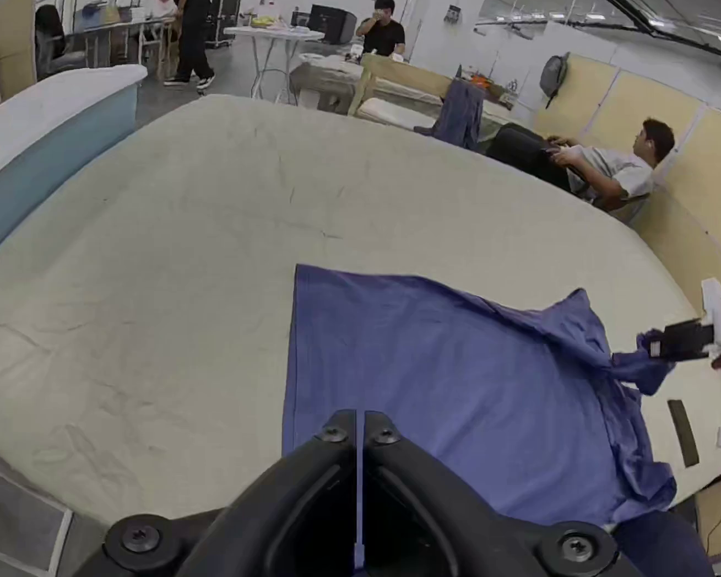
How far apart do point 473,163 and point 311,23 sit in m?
8.16

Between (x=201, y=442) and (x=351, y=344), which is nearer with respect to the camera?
(x=201, y=442)

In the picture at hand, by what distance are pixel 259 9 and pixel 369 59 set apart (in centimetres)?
94.4

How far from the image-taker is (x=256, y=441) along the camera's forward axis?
0.28 m

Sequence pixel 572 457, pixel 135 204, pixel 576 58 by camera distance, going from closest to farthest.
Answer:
pixel 572 457 → pixel 135 204 → pixel 576 58

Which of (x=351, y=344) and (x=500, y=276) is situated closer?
(x=351, y=344)

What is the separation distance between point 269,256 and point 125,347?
235 mm

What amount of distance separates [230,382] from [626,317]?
0.84 meters

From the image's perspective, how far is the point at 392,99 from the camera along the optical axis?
174.5 centimetres

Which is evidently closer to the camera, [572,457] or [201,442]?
[201,442]

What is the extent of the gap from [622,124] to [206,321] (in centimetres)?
271.8

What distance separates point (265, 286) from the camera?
40.7 centimetres

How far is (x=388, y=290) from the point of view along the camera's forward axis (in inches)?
17.80

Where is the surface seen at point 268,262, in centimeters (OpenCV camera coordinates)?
(-13.3, -3.7, 43.8)

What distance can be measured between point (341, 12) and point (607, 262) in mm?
8368

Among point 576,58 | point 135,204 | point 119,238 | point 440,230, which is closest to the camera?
point 119,238

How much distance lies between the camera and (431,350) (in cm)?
39.7

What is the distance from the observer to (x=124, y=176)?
48.9cm

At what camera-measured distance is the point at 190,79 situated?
8.959 feet

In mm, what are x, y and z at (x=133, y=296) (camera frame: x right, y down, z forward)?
(-294, 14, 338)

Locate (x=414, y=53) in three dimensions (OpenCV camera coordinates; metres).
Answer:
(1.075, -4.733, 5.081)

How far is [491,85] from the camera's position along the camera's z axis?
5.29 m

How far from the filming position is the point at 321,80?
1.75m
